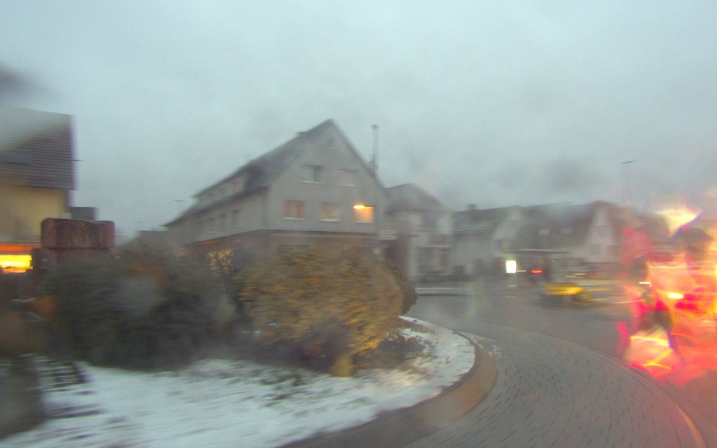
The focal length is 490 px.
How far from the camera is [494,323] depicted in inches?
434

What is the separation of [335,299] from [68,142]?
1332 inches

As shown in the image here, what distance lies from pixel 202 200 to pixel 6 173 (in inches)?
975

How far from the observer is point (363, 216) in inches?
1613

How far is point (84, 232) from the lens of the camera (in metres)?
8.43

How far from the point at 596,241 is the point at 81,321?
225 feet

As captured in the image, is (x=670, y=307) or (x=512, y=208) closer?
(x=670, y=307)

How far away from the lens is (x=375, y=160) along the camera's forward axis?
2557 centimetres

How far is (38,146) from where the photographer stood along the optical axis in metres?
31.8

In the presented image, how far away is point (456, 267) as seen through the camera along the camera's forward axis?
153 feet

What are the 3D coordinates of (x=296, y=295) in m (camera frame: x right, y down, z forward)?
(-0.72, 0.80, 5.69)

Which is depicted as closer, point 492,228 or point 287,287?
point 287,287

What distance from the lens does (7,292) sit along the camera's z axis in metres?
5.89

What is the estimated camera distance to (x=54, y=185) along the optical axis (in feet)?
98.9

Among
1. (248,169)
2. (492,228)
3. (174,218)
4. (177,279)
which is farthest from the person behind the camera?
(174,218)

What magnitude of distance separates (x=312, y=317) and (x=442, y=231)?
41554mm

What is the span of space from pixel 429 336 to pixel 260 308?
3369mm

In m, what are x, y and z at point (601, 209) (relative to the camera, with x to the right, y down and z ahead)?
(32.70, -1.92, 65.79)

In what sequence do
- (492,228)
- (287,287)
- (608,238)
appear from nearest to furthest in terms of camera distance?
(287,287) → (492,228) → (608,238)

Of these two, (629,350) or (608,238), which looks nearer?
(629,350)

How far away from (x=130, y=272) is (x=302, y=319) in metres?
2.35

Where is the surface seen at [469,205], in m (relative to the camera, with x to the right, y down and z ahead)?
(13.30, -2.16, 58.46)

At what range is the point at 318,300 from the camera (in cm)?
564
